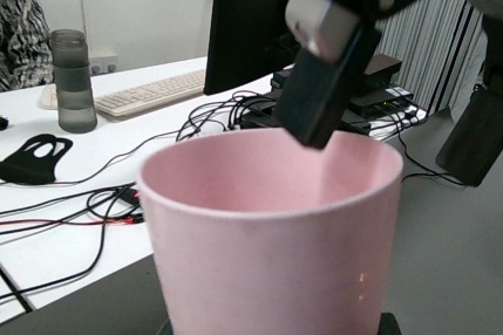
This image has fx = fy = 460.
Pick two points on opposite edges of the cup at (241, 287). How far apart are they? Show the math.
Real size ~ 5.8 cm
Endpoints: (158, 278), (383, 304)
Size in pixels = sqrt((383 - 158)**2 + (304 - 278)**2) = 226 px
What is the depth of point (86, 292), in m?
0.655
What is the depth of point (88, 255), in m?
0.718
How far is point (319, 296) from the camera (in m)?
0.100
